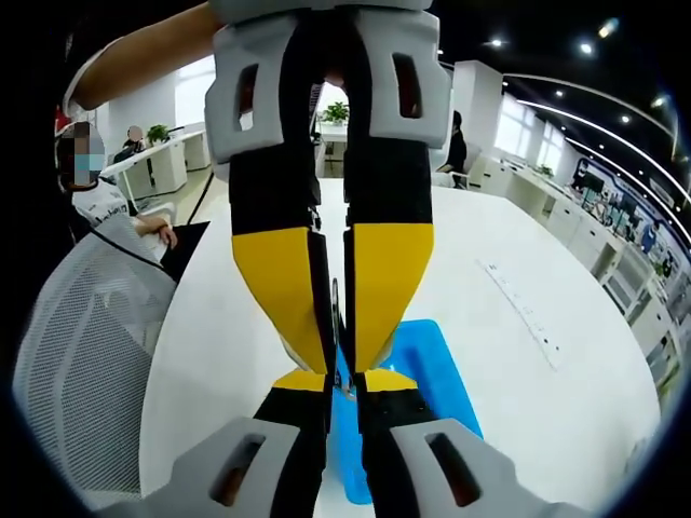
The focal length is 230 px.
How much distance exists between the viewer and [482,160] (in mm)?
3074

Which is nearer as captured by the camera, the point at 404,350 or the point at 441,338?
the point at 441,338

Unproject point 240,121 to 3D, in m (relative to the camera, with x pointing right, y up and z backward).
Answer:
(-0.032, 0.043, -0.053)

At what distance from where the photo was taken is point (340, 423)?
18.1 centimetres

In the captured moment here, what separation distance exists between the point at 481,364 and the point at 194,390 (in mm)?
351

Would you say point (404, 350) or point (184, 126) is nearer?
point (404, 350)

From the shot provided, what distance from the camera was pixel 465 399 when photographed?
160mm

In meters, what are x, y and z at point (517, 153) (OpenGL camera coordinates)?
(3.834, 2.484, -3.625)

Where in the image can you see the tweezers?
(337,325)

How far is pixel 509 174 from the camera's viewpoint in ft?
7.356

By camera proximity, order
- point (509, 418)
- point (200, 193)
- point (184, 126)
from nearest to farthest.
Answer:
point (509, 418), point (200, 193), point (184, 126)

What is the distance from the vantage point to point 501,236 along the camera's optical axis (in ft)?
1.773

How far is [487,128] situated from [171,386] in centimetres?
500.7

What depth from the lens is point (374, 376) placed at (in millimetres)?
91

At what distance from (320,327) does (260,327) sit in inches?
9.26

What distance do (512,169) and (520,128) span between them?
8.834ft

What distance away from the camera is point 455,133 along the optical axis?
1784mm

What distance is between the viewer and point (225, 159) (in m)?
0.053
